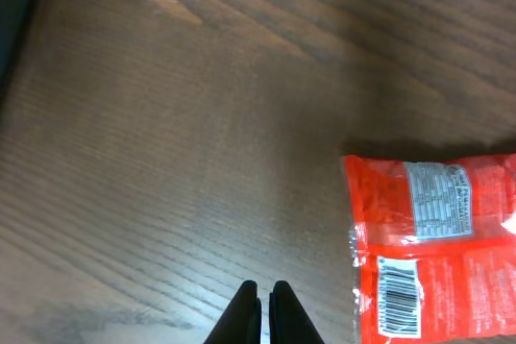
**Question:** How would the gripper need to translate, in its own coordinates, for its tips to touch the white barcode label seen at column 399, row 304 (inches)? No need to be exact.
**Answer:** Right: 3 inches, down: 3 inches, forward: 2 inches.

